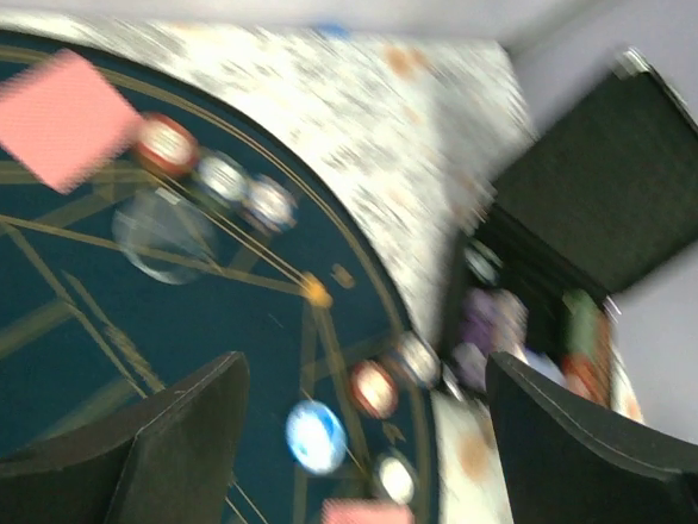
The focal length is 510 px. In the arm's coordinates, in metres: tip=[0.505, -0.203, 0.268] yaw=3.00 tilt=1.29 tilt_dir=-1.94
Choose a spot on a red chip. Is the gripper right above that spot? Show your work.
Red chip: at (164, 148)
Where the gripper would land: (136, 417)
Offset right in the picture ≈ -0.015 m (measured in the arm's xy plane; from this camera angle, the point appears right of the landing spot)
Offset up in the picture ≈ 0.189 m
Picture right, in the arm's axes = (cos(yaw), sin(yaw)) = (cos(3.00), sin(3.00)) = (-0.990, 0.141)
Picture up, in the arm's axes = (-sin(yaw), cos(yaw)) = (-0.141, -0.990)
Move = offset right × picture right + offset up × picture up = -0.015 × (-0.990, 0.141) + 0.189 × (-0.141, -0.990) = (-0.012, -0.189) m
New position = tip + move = (0.505, -0.203) + (-0.012, -0.189) = (0.493, -0.392) m
Length of the move = √((-0.012)² + (-0.189)²) = 0.189 m
Lined up (within 0.02 m)? 0.189 ≥ 0.02, so no
